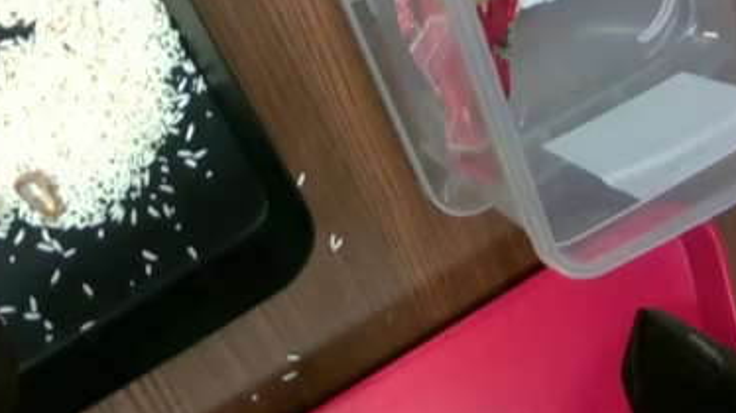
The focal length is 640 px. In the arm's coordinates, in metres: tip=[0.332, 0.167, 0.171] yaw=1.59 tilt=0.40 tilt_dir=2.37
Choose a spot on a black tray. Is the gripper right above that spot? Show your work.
Black tray: at (243, 219)
Going straight down, the gripper lands at: (193, 121)
Gap right in the image ≈ 0.020 m
Gap up in the image ≈ -0.044 m
Image right, in the arm's axes = (cos(yaw), sin(yaw)) = (cos(1.59), sin(1.59)) = (-0.019, 1.000)
Image up, in the arm's axes = (-sin(yaw), cos(yaw)) = (-1.000, -0.019)
Move = gap right × image right + gap up × image up = 0.020 × (-0.019, 1.000) + (-0.044) × (-1.000, -0.019) = (0.044, 0.021) m
New position = tip + move = (0.332, 0.167) + (0.044, 0.021) = (0.376, 0.188) m
Length of the move = √(0.044² + 0.021²) = 0.049 m
Lined up (within 0.02 m)? 0.049 ≥ 0.02, so no
